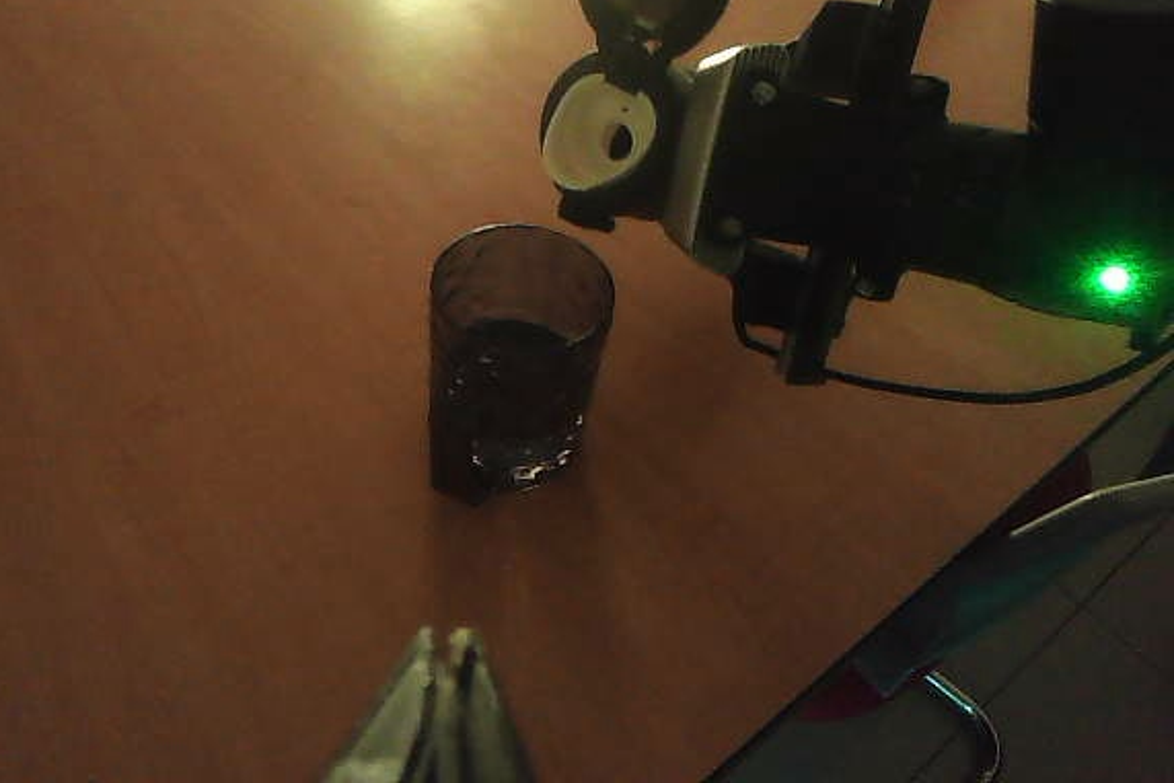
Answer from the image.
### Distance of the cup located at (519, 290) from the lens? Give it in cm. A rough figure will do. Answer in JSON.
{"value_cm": 43}

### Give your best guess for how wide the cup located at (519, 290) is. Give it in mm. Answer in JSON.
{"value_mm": 69}

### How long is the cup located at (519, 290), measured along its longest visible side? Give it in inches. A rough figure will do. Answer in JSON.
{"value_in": 5}

